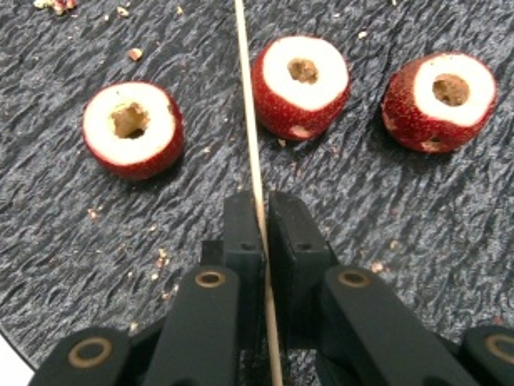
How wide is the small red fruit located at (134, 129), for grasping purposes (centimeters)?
2.8 centimeters

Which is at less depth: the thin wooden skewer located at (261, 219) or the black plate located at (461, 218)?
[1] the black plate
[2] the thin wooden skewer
2

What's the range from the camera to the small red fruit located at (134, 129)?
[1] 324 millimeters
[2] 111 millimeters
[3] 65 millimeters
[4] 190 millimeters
2

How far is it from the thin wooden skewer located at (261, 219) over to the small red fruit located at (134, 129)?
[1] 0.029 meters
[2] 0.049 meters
2

